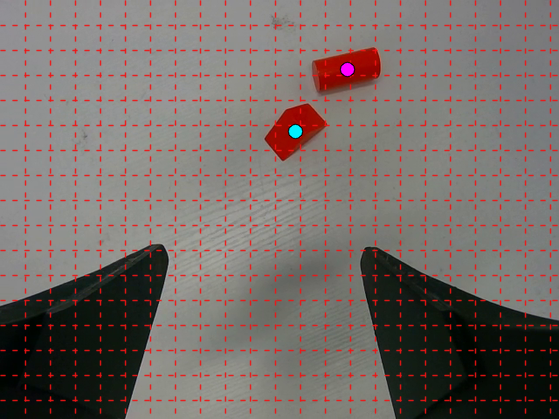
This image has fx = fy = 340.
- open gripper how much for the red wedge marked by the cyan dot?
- Roughly 28 mm
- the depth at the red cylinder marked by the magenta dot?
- Roughly 263 mm
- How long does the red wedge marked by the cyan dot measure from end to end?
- Roughly 46 mm
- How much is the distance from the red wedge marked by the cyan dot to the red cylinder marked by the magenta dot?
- Roughly 64 mm
